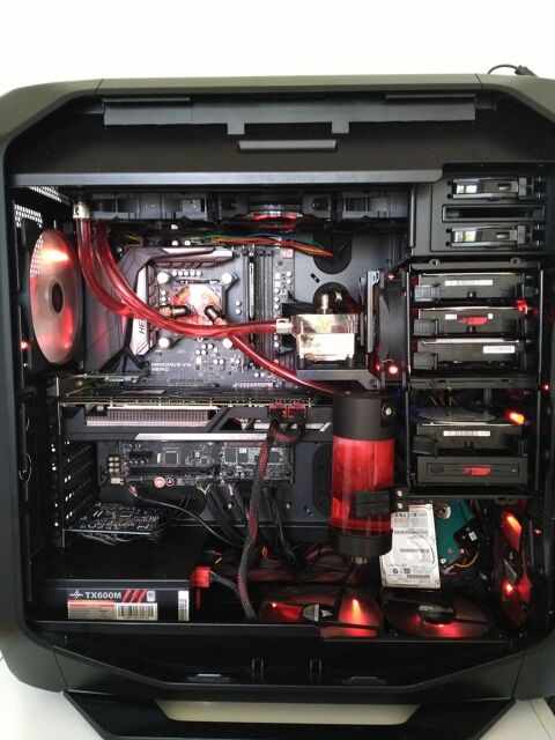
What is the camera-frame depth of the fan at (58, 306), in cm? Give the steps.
Edges: (51, 229), (58, 365)
Physical span parallel to the image plane ≈ 13.7 cm
Span in pixels = √((58 - 51)² + (365 - 229)²) = 136 px
Focal length ≈ 600 px
Depth = focal length × physical span / span in pixels = 600 × 13.7 / 136 = 60.4 cm
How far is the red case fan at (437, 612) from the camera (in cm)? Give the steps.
Edges: (384, 616), (490, 620)
Physical span parallel to the image plane ≈ 11.5 cm
Span in pixels = √((490 - 384)² + (620 - 616)²) = 106 px
Depth = focal length × physical span / span in pixels = 600 × 11.5 / 106 = 65.1 cm
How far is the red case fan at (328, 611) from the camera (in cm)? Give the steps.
Edges: (259, 606), (383, 620)
Physical span parallel to the image plane ≈ 13.6 cm
Span in pixels = √((383 - 259)² + (620 - 606)²) = 125 px
Depth = focal length × physical span / span in pixels = 600 × 13.6 / 125 = 65.3 cm
